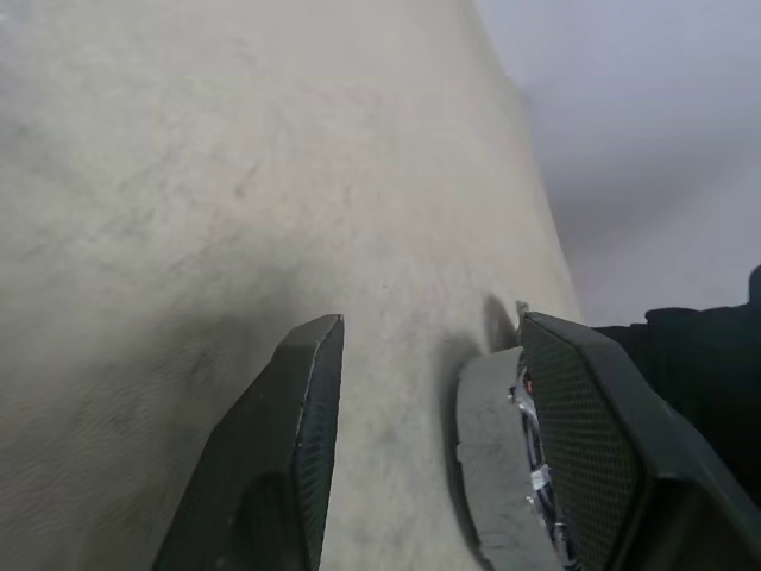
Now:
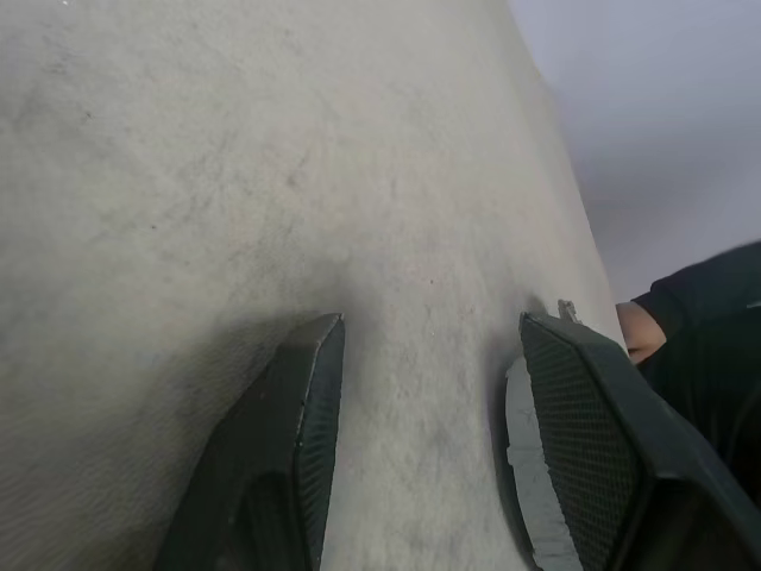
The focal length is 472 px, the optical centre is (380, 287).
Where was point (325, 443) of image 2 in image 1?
on the gripper
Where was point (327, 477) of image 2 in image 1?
on the gripper
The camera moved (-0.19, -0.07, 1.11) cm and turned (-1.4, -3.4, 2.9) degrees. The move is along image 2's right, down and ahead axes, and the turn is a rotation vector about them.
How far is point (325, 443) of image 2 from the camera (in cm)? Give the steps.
In image 1: it moves with the camera, so can't triangulate
Depth by eye ≈ 8.0 cm
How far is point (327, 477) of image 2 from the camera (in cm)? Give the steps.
In image 1: it moves with the camera, so can't triangulate
Depth by eye ≈ 8.1 cm
